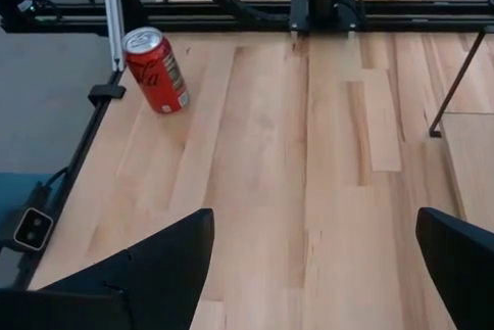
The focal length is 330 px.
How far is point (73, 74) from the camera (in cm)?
176.8
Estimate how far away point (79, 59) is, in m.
1.833
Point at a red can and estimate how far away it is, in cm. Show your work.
Location: (151, 60)
Edges: (139, 29), (171, 113)
Size in the image = √((171 - 139)² + (113 - 29)²) = 90 px
Real size ≈ 12.9 cm
Distance = focal length × real size / size in the image = 330 × 12.9 / 90 = 47.3 cm
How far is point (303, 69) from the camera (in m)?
0.581
